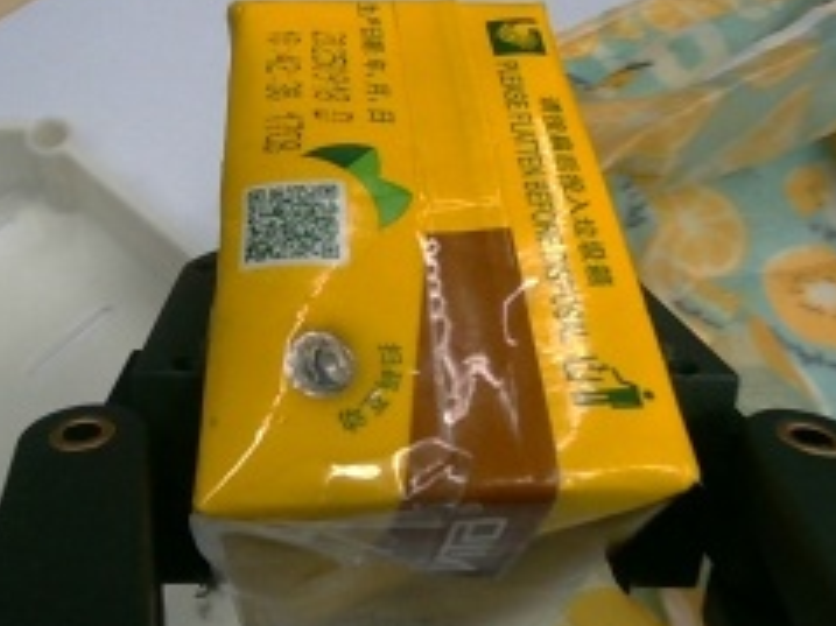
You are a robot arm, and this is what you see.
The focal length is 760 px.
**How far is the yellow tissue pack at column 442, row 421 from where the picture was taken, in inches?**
2.6

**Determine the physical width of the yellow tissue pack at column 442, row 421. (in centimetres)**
4.1

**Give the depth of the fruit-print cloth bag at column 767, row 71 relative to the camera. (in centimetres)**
22.8

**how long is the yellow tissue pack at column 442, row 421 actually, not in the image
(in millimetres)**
66

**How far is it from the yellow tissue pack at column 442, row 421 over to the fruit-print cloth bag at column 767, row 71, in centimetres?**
21.4

